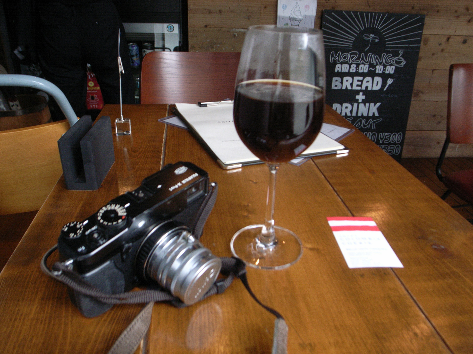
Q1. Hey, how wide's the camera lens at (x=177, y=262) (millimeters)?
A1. Roughly 46 millimeters

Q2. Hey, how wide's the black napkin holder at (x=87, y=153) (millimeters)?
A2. Roughly 64 millimeters

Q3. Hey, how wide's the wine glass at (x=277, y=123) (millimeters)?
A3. Roughly 70 millimeters

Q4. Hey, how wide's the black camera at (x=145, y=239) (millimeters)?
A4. Roughly 133 millimeters

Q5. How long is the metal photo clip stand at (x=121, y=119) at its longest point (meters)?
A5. Roughly 0.16 meters

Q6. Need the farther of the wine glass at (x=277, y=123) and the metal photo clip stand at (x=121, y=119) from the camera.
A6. The metal photo clip stand

